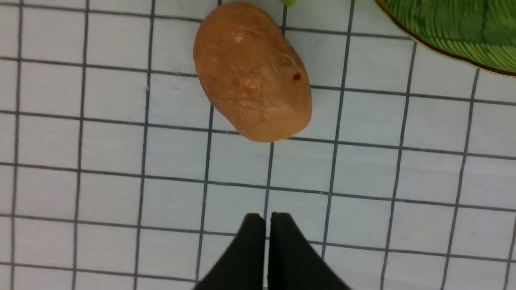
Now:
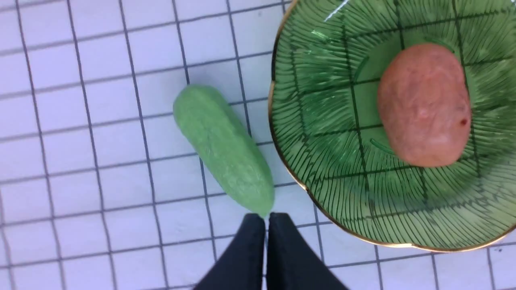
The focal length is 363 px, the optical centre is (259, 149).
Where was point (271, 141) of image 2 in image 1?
out of view
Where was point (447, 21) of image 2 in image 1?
out of view
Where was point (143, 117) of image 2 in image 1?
out of view
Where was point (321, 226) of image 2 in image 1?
[354, 33]
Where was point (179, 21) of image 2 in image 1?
out of view
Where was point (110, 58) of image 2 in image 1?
out of view
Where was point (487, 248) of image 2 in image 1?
out of view
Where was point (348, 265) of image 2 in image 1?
[373, 89]
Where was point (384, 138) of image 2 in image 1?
out of view
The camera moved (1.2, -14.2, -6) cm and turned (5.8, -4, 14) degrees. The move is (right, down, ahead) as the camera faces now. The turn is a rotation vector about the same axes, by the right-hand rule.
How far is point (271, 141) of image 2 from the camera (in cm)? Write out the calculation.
In image 1: out of view, so can't triangulate
Depth ≈ 32.5 cm
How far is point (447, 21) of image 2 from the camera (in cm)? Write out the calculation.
In image 1: out of view, so can't triangulate
Depth ≈ 31.0 cm
